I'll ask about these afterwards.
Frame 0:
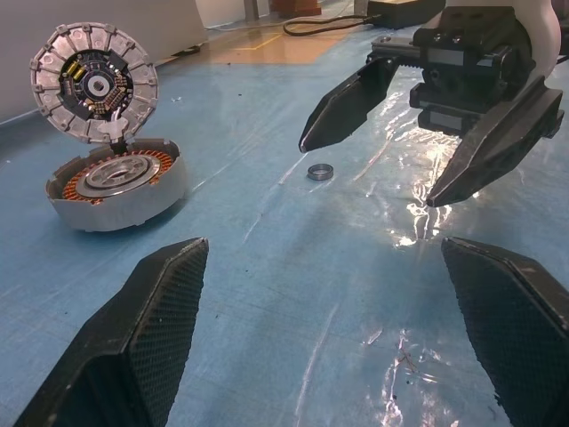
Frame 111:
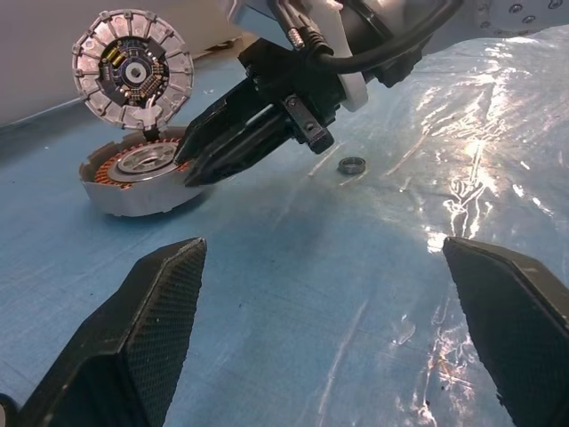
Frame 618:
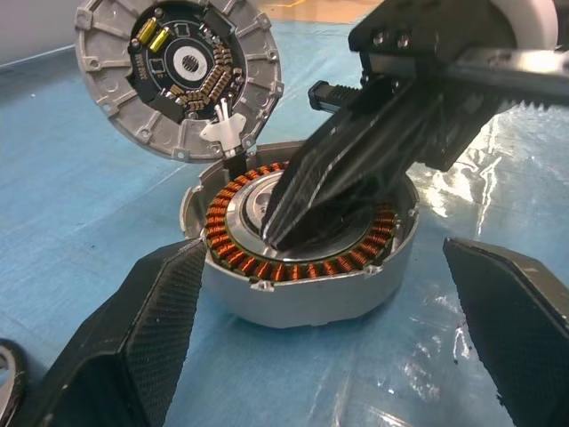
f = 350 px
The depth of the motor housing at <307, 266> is 11 centimetres.
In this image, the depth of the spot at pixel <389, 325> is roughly 14 centimetres.
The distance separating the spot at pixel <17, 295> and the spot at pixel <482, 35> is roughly 21 centimetres.
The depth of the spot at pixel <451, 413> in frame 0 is 13 centimetres.
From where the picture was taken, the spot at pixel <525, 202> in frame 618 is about 19 centimetres away.
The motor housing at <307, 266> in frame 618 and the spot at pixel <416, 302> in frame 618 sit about 6 centimetres from each other.
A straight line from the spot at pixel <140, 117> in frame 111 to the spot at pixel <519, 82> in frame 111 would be 38 centimetres long.
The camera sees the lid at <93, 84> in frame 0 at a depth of 25 centimetres.
